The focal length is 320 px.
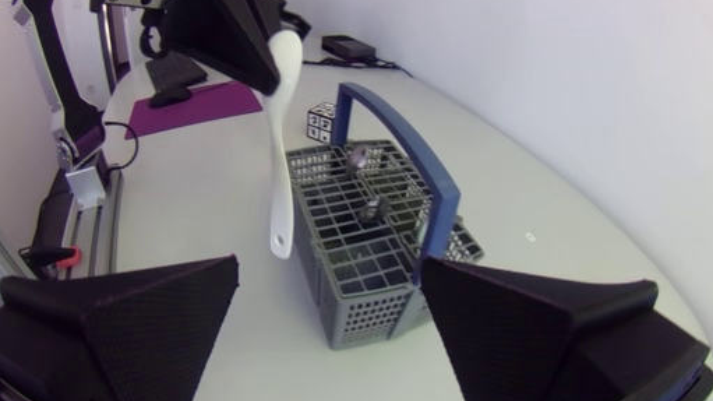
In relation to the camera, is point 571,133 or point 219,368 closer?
point 219,368

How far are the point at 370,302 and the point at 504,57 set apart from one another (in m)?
0.739

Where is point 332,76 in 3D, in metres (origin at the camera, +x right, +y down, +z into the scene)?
(-0.072, -0.394, 0.952)

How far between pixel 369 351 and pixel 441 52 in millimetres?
877

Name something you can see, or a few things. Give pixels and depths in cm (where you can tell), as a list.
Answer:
- blue handle (405, 136): 24.5 cm
- spoon (279, 144)
- metal utensil (356, 157)
- basket (367, 232): 29.0 cm

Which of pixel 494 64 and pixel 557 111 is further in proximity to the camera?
pixel 494 64

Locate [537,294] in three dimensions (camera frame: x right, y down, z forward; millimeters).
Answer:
(36, 19, 53)

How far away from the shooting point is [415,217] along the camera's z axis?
31.3 cm

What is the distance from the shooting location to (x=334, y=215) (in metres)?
0.304

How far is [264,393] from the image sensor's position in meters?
0.267

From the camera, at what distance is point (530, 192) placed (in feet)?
1.904

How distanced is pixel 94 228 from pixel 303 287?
315mm

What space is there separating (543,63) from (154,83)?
44.73 inches

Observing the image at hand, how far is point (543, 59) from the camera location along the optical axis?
1.994ft

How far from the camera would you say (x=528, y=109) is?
69.4cm

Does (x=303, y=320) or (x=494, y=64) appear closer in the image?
(x=303, y=320)

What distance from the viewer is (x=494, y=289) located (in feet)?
0.212

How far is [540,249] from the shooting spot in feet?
1.514
